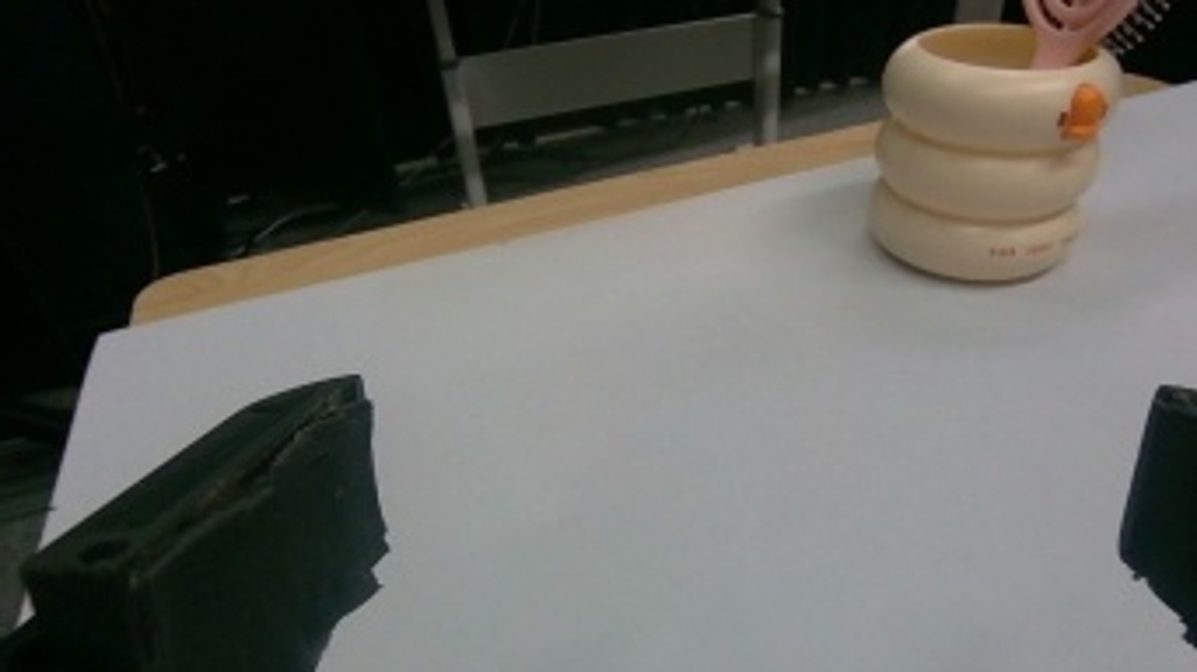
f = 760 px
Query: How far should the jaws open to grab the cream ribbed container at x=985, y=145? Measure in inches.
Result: Best guess: 3.7 in.
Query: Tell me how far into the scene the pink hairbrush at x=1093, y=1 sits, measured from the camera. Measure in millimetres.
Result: Around 317 mm.
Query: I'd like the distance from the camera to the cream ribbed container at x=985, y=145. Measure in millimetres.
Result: 320 mm or so.
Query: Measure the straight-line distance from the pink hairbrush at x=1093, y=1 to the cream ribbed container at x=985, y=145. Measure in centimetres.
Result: About 7.5 cm.
